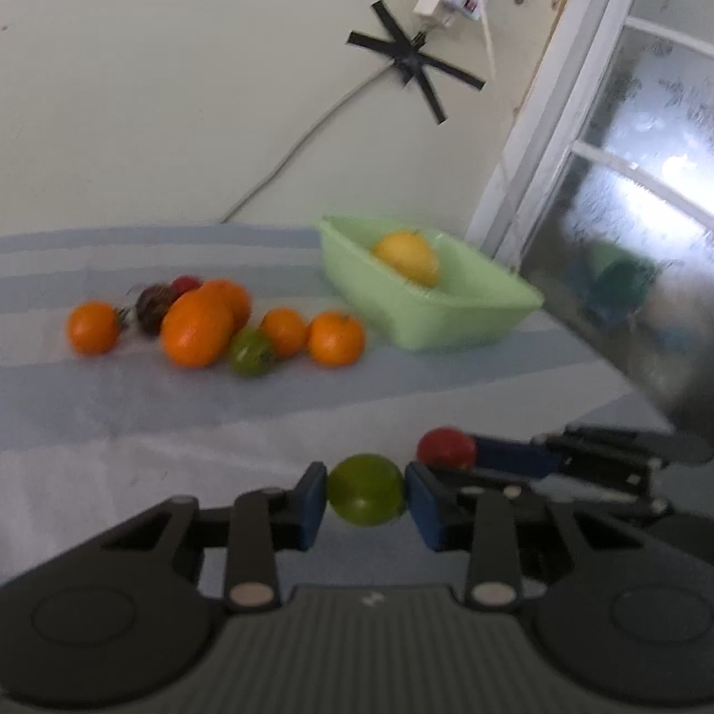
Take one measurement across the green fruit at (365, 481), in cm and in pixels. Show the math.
Physical span ≈ 2.5 cm
Endpoints: (364, 453), (367, 526)
Apparent span = √((367 - 364)² + (526 - 453)²) = 73 px
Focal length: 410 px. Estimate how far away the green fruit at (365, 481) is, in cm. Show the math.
Depth = focal length × physical span / apparent span = 410 × 2.5 / 73 = 14.0 cm
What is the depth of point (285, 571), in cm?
14.5
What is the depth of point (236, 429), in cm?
19.3
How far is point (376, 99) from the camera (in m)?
0.422
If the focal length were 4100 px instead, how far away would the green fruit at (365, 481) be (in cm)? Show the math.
Depth = focal length × physical span / apparent span = 4100 × 2.5 / 73 = 140.4 cm
